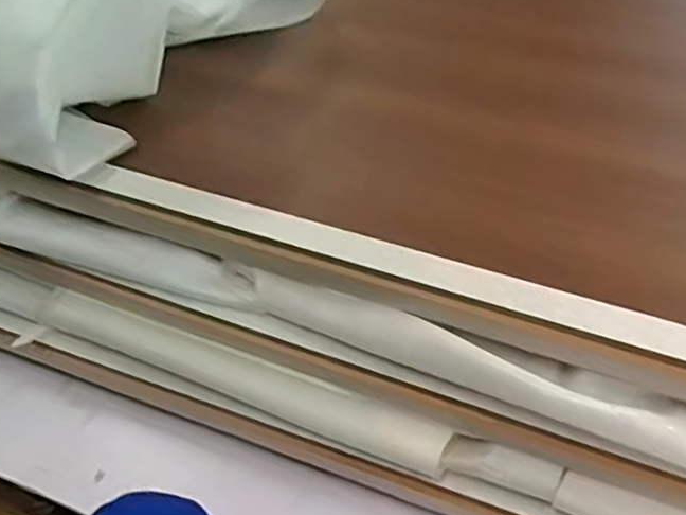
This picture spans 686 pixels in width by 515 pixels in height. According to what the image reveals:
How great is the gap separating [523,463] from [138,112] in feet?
2.35

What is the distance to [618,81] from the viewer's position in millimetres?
1033

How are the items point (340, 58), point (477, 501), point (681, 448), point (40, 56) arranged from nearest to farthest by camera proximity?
1. point (681, 448)
2. point (477, 501)
3. point (40, 56)
4. point (340, 58)

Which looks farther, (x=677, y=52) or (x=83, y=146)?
(x=677, y=52)

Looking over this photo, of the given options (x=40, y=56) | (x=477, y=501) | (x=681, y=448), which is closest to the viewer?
(x=681, y=448)

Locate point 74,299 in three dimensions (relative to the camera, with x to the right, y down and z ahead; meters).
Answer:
(-0.362, 0.066, 1.072)

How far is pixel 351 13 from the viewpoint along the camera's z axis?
44.24 inches

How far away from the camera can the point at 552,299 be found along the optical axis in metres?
0.66

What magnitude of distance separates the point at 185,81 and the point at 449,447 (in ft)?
2.04

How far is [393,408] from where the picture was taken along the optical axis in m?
0.79

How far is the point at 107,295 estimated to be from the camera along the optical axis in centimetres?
104.8

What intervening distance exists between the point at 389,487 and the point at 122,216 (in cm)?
51.8

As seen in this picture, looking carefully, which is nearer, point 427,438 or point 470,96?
point 427,438

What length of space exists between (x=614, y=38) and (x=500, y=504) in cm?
79.8

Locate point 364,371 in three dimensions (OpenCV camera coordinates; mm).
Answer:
(31, 138, 825)

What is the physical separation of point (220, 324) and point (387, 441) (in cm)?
30.9

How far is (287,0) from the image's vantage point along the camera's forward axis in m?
1.15

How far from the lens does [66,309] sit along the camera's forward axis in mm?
1083

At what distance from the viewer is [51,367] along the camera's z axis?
1119mm

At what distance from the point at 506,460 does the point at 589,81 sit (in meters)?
0.62

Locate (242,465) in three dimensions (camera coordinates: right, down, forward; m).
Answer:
(-0.134, 0.301, 1.015)

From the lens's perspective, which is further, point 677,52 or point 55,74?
point 677,52

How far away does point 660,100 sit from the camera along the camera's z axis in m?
1.00
